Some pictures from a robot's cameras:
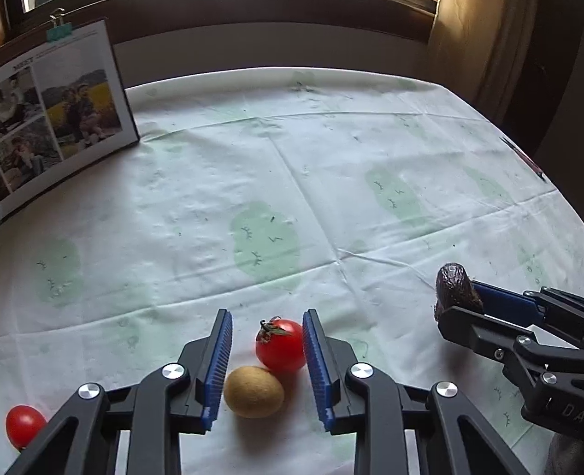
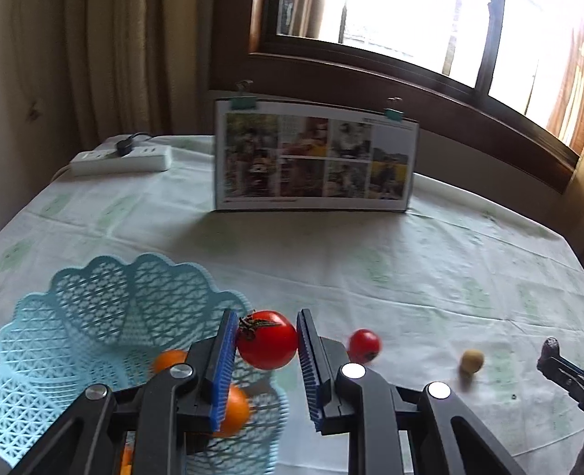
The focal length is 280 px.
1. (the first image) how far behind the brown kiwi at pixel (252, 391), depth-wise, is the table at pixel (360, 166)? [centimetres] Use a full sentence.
Relative to the camera, the table at pixel (360, 166) is deeper than the brown kiwi at pixel (252, 391) by 14.1 cm.
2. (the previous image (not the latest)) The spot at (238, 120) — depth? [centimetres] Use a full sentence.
Measured from the camera, the spot at (238, 120) is 27.8 cm away.
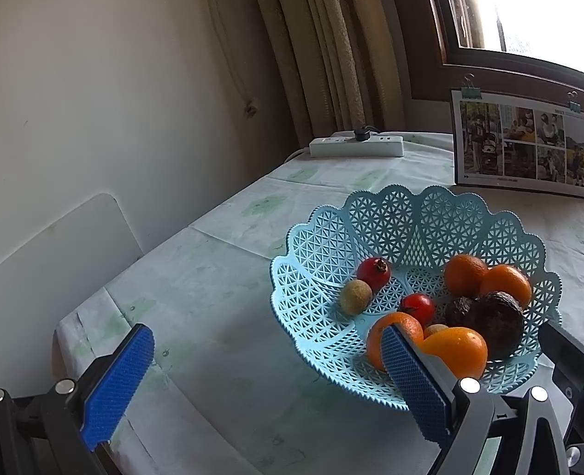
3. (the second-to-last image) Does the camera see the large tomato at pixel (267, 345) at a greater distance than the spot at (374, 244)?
no
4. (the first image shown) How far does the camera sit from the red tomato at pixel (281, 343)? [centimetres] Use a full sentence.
From the lens, the red tomato at pixel (281, 343) is about 12.1 cm away.
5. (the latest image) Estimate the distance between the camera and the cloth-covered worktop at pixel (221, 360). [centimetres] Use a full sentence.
The distance between the lens and the cloth-covered worktop at pixel (221, 360) is 20.1 cm.
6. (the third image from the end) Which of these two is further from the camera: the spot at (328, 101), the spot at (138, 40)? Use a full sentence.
Out of the spot at (328, 101) and the spot at (138, 40), the one further from the camera is the spot at (138, 40).
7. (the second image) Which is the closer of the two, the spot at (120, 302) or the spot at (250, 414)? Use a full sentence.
Looking at the spot at (120, 302) and the spot at (250, 414), the camera sits closer to the spot at (250, 414).
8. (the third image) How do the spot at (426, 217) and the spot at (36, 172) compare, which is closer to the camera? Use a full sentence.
When the spot at (426, 217) and the spot at (36, 172) are compared by distance to the camera, the closer is the spot at (426, 217).
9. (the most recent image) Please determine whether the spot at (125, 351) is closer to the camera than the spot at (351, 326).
yes
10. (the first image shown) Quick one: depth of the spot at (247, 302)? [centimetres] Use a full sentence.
From where the picture was taken, the spot at (247, 302) is about 15.7 cm away.
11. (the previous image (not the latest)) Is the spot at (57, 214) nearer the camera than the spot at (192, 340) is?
no
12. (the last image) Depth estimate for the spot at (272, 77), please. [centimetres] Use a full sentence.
The distance between the lens and the spot at (272, 77) is 80.6 cm.
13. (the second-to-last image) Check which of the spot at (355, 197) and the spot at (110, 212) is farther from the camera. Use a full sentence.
Between the spot at (355, 197) and the spot at (110, 212), the one lying at greater depth is the spot at (355, 197).
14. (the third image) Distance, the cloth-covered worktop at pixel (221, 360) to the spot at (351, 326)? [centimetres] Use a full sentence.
The spot at (351, 326) lies at a distance from the cloth-covered worktop at pixel (221, 360) of about 10.4 cm.
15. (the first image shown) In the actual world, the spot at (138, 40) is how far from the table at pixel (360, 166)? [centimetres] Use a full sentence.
The table at pixel (360, 166) lies at a distance from the spot at (138, 40) of about 54.6 cm.
